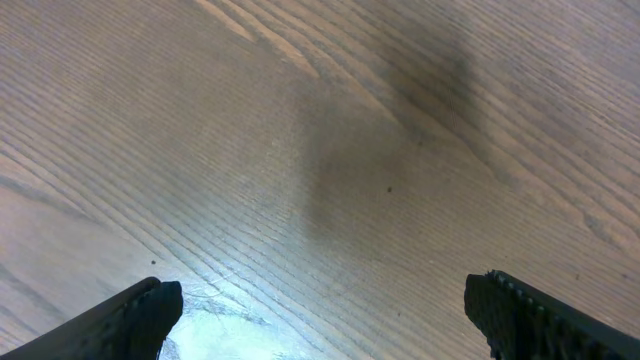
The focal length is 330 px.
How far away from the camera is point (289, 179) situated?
0.812 feet

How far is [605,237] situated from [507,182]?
0.292ft

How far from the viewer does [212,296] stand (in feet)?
0.769

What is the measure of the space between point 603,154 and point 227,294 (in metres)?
0.318

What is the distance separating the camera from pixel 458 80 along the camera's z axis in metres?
0.265

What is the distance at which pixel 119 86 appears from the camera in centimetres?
24.9

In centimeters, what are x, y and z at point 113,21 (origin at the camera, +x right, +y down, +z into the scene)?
(-16.6, -12.6, 25.5)

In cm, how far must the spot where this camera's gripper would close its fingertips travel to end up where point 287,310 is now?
15.5

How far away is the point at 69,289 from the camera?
0.230m

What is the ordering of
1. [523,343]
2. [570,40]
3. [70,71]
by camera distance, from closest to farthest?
[523,343] → [70,71] → [570,40]

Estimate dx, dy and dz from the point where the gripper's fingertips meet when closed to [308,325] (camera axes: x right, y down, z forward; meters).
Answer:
(-0.009, 0.072, 0.140)

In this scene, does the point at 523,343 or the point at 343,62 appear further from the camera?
the point at 343,62

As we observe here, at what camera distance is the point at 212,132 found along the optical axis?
24.9 cm

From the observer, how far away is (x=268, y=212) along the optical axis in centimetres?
24.4

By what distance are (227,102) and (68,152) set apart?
124 millimetres

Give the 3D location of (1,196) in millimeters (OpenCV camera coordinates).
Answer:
(-235, 12, 235)

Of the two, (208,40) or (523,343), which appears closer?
(523,343)

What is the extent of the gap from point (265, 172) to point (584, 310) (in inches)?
10.49

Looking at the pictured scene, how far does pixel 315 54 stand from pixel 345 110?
0.052m

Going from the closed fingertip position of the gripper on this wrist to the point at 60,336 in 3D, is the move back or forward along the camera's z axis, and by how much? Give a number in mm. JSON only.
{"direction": "back", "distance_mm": 33}

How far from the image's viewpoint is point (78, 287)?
0.231 metres

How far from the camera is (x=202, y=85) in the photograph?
253 mm

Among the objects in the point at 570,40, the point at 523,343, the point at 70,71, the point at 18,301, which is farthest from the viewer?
the point at 570,40

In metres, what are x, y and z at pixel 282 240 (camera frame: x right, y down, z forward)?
(-0.030, 0.044, 0.242)

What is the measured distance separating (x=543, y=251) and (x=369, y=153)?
0.511ft

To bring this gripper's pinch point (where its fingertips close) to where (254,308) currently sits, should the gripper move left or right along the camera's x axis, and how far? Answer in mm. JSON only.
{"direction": "left", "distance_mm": 49}

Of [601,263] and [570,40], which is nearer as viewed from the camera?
[601,263]
